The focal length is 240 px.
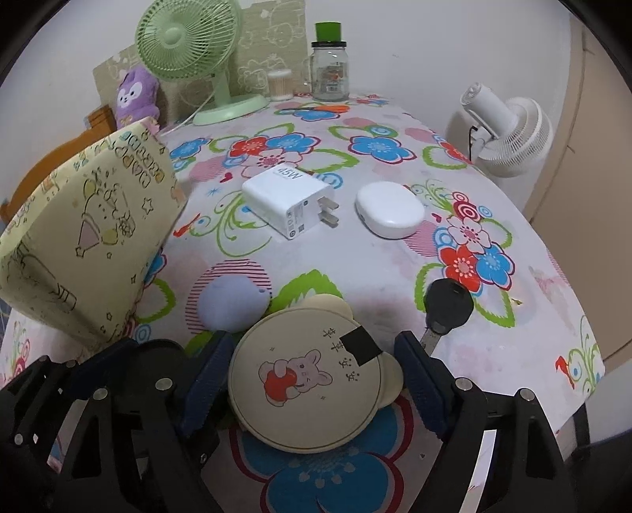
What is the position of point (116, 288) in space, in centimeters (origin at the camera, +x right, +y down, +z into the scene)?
(-12.7, 1.2, 11.8)

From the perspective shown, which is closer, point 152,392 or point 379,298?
point 152,392

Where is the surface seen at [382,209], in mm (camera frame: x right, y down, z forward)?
(47, -41, 158)

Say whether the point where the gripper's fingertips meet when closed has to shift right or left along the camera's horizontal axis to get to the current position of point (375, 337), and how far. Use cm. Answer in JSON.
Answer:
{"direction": "right", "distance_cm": 3.1}

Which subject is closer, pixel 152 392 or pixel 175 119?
pixel 152 392

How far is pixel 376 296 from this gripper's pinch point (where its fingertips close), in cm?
4.2

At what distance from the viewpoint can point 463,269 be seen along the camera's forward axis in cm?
14.4

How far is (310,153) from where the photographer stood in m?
0.251

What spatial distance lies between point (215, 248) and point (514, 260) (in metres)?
0.234

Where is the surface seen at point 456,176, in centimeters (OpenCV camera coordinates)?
(15.5, -10.2, 21.7)

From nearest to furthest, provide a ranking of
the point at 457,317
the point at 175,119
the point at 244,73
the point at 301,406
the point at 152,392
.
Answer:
the point at 152,392 → the point at 301,406 → the point at 457,317 → the point at 244,73 → the point at 175,119

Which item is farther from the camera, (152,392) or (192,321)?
(192,321)

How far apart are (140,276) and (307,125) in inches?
11.94

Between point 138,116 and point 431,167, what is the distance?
0.608 m

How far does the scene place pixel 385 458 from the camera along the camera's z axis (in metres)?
0.082

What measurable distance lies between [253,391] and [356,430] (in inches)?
1.92

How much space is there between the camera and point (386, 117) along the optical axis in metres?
0.342

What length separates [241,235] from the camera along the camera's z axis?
17.4 centimetres

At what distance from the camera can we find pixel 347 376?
0.330 ft

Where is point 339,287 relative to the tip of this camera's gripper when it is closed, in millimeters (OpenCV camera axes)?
(14, -27, 13)

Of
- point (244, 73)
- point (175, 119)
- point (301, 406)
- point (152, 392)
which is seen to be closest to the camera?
point (152, 392)

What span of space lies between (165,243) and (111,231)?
0.065 meters

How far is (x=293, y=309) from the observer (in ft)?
0.404

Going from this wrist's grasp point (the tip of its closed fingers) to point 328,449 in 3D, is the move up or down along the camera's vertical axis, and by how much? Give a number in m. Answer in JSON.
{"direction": "down", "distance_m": 0.038}

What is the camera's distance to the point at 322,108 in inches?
14.73

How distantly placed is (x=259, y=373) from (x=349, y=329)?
48 mm

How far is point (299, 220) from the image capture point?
16.2cm
